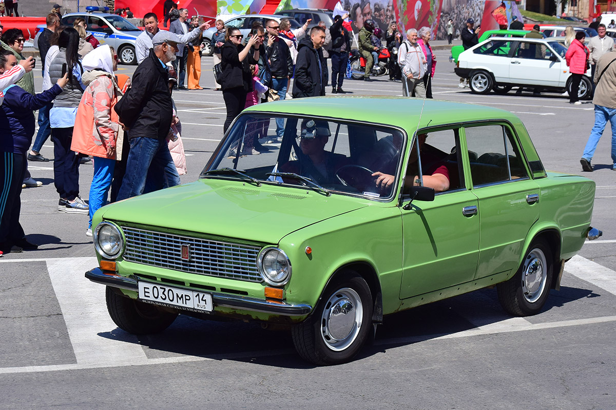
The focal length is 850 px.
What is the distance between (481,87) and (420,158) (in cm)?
2222

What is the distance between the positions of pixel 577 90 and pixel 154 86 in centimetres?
2033

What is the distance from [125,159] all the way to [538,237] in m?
4.40

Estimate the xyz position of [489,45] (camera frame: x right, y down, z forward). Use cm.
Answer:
(577, -507, 2697)

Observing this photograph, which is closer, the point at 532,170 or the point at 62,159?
the point at 532,170

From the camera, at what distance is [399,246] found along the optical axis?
18.4 ft

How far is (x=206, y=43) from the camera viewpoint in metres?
36.7

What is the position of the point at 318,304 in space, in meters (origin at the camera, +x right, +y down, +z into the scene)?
(0.06, 0.61, 5.15)

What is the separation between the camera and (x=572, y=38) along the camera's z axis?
91.4 ft

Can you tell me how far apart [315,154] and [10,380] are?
8.22 feet

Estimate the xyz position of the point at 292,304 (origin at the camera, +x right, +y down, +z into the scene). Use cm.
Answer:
(-9, 58, 499)

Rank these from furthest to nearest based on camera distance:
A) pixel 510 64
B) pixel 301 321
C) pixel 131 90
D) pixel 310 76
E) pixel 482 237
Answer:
pixel 510 64 → pixel 310 76 → pixel 131 90 → pixel 482 237 → pixel 301 321

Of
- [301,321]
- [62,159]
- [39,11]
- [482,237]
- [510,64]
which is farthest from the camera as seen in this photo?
[39,11]

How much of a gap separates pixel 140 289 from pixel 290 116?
68.3 inches

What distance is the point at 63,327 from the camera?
625 cm

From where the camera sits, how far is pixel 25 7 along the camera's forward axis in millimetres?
47781

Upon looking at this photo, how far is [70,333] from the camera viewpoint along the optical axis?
6102mm

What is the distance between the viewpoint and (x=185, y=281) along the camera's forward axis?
5273mm

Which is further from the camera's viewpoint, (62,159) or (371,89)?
(371,89)

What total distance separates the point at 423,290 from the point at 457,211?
62cm

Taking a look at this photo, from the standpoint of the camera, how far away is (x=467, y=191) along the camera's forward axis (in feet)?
20.5

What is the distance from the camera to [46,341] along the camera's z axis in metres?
5.91

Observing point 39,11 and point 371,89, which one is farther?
point 39,11
